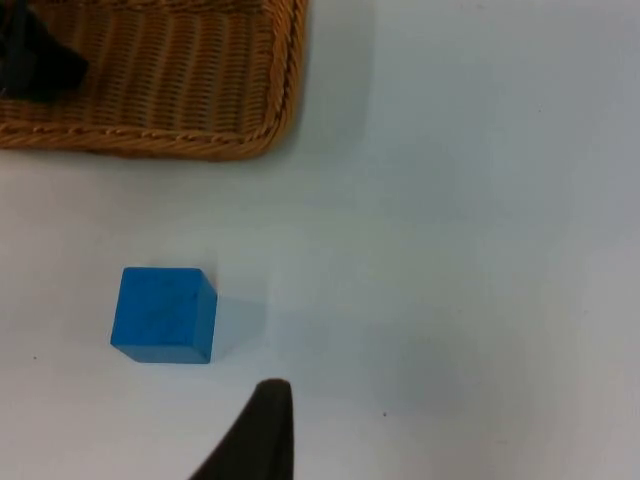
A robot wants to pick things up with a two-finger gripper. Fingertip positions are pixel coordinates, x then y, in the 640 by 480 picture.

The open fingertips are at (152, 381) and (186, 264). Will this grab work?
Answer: Yes

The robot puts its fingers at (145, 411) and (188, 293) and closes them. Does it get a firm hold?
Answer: No

